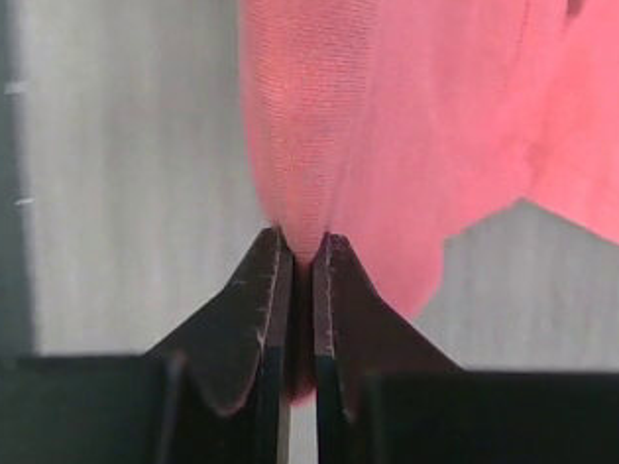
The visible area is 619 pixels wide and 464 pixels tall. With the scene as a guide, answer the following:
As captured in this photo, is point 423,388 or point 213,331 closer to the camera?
point 423,388

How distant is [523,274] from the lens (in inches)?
12.92

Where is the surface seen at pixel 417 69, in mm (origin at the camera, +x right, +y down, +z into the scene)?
(36, -54, 251)

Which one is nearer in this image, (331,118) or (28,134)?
(331,118)

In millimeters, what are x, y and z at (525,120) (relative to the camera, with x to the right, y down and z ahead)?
(84, -43, 295)

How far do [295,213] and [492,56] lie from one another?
0.172 metres

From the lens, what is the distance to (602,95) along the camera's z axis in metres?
0.296

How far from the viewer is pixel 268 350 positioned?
0.290 feet

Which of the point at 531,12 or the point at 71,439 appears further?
the point at 531,12

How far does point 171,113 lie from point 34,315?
0.095 m

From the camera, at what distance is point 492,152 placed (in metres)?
0.295

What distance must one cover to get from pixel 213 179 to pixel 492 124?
108 mm

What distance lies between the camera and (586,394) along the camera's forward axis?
35mm

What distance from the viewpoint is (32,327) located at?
30.2cm

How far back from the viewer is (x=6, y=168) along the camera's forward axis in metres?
0.281

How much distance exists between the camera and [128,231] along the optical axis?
0.967 feet

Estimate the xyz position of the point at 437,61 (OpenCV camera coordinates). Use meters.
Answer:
(0.044, -0.058, 0.258)

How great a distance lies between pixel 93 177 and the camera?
28.6 centimetres

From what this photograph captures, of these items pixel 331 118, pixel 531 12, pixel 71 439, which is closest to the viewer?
pixel 71 439

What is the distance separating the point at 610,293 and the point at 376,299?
26.3 centimetres

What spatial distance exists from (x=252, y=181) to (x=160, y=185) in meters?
0.035

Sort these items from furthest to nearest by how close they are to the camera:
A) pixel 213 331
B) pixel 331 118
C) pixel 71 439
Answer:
pixel 331 118, pixel 213 331, pixel 71 439

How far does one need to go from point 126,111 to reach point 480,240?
0.496ft
